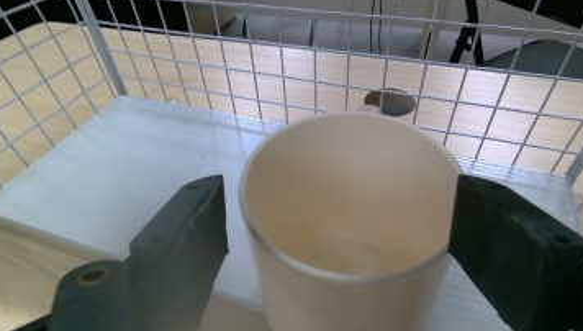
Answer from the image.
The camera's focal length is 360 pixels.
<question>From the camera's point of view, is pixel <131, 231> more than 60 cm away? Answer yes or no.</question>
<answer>no</answer>
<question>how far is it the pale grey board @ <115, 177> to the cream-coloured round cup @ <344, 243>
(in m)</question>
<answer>0.185 m</answer>
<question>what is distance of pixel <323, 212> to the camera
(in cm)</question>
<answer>18.1 cm</answer>
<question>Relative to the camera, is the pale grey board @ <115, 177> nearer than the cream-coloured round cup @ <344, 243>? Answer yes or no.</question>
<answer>no</answer>
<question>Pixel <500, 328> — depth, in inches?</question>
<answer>6.6 in</answer>
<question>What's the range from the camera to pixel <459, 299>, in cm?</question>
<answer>18.1 cm</answer>
